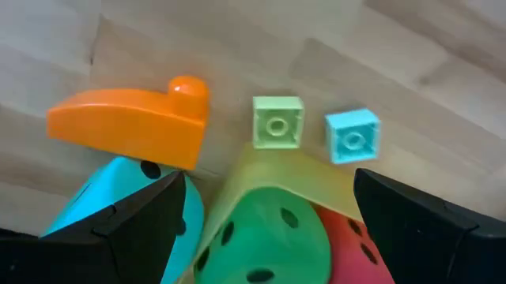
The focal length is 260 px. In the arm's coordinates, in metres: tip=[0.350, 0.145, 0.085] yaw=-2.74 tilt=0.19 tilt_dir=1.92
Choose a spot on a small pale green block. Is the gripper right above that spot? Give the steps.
Small pale green block: at (278, 110)
Where the gripper would land: (269, 112)
Offset right in the picture ≈ 0.006 m
Offset up in the picture ≈ 0.001 m
Picture right, in the arm's axes = (cos(yaw), sin(yaw)) = (cos(-2.74), sin(-2.74)) = (-0.920, -0.391)
Picture up, in the arm's axes = (-sin(yaw), cos(yaw)) = (0.391, -0.920)
Move = offset right × picture right + offset up × picture up = 0.006 × (-0.920, -0.391) + 0.001 × (0.391, -0.920) = (-0.005, -0.003) m
Goal = tip + move = (0.350, 0.145) + (-0.005, -0.003) = (0.345, 0.142) m
Length of the move = √((-0.005)² + (-0.003)²) = 0.006 m
Lined up (within 0.02 m)? 0.006 < 0.02, so yes
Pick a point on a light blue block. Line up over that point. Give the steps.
Light blue block: at (352, 125)
Where the gripper would land: (269, 112)
Offset right in the picture ≈ 0.057 m
Offset up in the picture ≈ -0.010 m
Picture right, in the arm's axes = (cos(yaw), sin(yaw)) = (cos(-2.74), sin(-2.74)) = (-0.920, -0.391)
Picture up, in the arm's axes = (-sin(yaw), cos(yaw)) = (0.391, -0.920)
Move = offset right × picture right + offset up × picture up = 0.057 × (-0.920, -0.391) + (-0.010) × (0.391, -0.920) = (-0.056, -0.013) m
Goal = tip + move = (0.350, 0.145) + (-0.056, -0.013) = (0.294, 0.132) m
Length of the move = √((-0.056)² + (-0.013)²) = 0.057 m
Lined up before the move (within 0.02 m)? 0.057 ≥ 0.02, so no
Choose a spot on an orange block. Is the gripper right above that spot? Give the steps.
Orange block: at (141, 125)
Where the gripper would land: (269, 112)
Offset right in the picture ≈ -0.080 m
Offset up in the picture ≈ -0.003 m
Picture right, in the arm's axes = (cos(yaw), sin(yaw)) = (cos(-2.74), sin(-2.74)) = (-0.920, -0.391)
Picture up, in the arm's axes = (-sin(yaw), cos(yaw)) = (0.391, -0.920)
Move = offset right × picture right + offset up × picture up = -0.080 × (-0.920, -0.391) + (-0.003) × (0.391, -0.920) = (0.072, 0.034) m
Goal = tip + move = (0.350, 0.145) + (0.072, 0.034) = (0.422, 0.179) m
Length of the move = √(0.072² + 0.034²) = 0.080 m
Lined up (within 0.02 m)? 0.080 ≥ 0.02, so no
